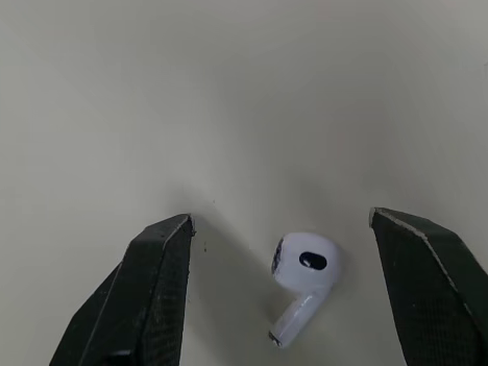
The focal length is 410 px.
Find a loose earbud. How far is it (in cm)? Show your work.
Pixel: (301, 272)
Opposite edges: (305, 326), (307, 233)
Span in pixels = √((307 - 305)² + (326 - 233)²) = 93 px
Real span ≈ 2.4 cm
Depth = focal length × real span / span in pixels = 410 × 2.4 / 93 = 10.6 cm
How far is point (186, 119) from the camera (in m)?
0.10
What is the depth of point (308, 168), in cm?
10.3
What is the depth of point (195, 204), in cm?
10.5
